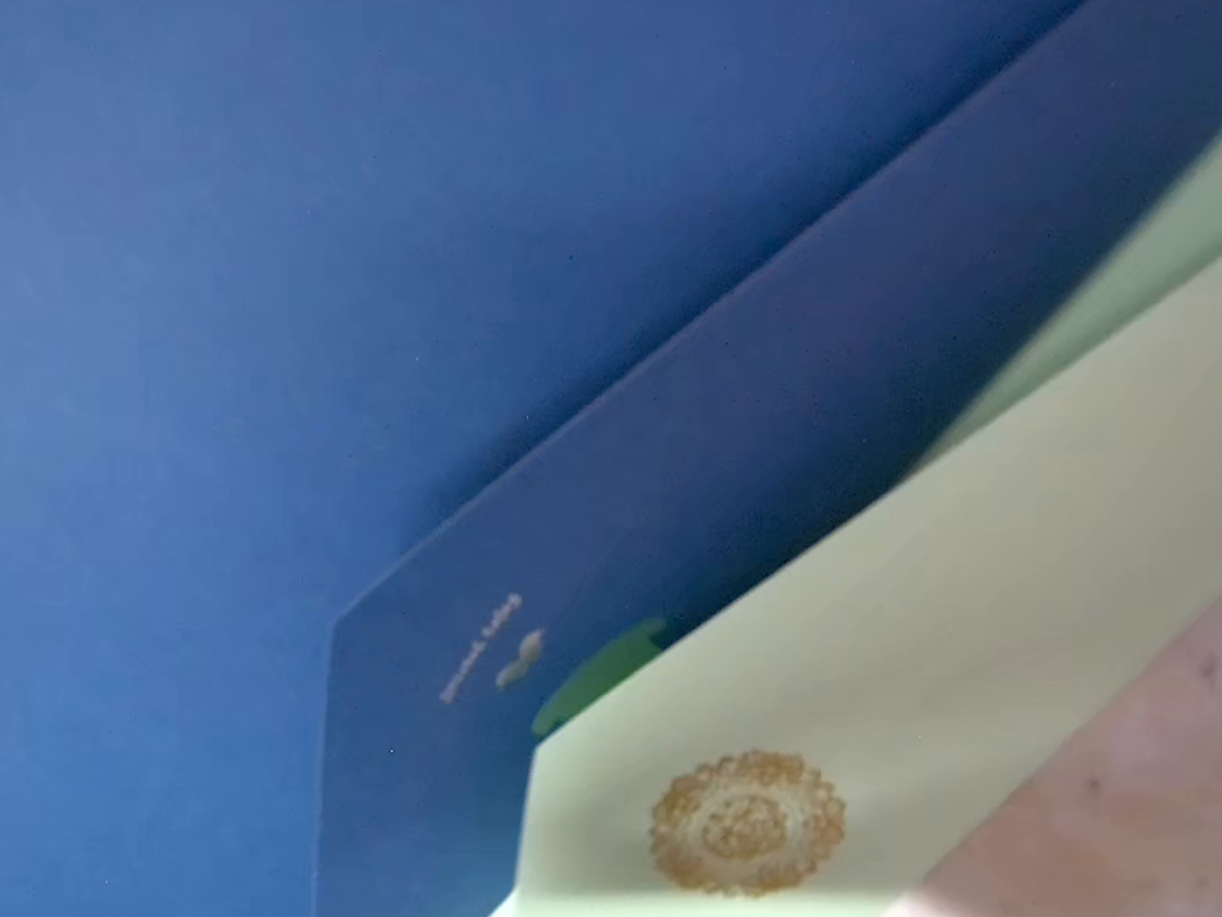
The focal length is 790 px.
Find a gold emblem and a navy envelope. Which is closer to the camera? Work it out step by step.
Gold emblem: pixel (744, 833), depth: about 11.4 cm
Navy envelope: pixel (262, 195), depth: about 7.6 cm
Comparison: 7.6 < 11.4
Answer: navy envelope
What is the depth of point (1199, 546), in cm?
9.0
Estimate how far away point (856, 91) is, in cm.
7.9
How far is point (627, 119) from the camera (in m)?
0.079
